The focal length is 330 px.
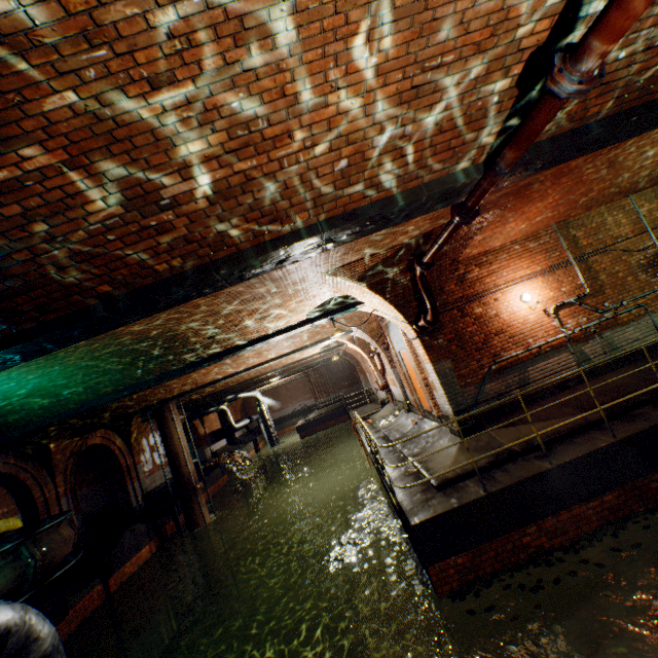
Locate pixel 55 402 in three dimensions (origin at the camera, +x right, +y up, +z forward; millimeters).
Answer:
(-6402, -1718, 7688)

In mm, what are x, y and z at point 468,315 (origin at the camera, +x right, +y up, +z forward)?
(3583, 357, 8461)

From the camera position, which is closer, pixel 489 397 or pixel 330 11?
pixel 330 11

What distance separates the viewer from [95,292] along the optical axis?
340 cm

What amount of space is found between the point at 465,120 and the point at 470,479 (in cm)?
607

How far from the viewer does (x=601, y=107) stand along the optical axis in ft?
12.0

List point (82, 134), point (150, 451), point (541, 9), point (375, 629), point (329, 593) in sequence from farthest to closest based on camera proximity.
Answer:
point (150, 451)
point (329, 593)
point (375, 629)
point (541, 9)
point (82, 134)

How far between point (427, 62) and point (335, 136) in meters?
0.84

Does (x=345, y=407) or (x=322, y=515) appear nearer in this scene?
(x=322, y=515)

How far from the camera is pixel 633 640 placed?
5352 mm

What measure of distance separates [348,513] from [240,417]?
2104 cm

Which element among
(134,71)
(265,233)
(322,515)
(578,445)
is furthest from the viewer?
(322,515)

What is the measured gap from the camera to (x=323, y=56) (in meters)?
2.17

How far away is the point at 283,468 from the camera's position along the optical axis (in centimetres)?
3161

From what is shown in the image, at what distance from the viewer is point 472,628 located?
540 cm

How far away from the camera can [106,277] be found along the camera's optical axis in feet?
10.7

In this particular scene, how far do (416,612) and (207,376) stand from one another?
1031 cm

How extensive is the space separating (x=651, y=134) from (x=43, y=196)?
28.3 feet

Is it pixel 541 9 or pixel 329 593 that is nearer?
pixel 541 9

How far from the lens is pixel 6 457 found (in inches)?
451

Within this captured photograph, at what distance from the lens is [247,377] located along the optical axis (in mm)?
18000

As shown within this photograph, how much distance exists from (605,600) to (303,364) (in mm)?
19040

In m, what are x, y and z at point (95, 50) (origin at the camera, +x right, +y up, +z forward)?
(-1.21, 1.44, 1.70)
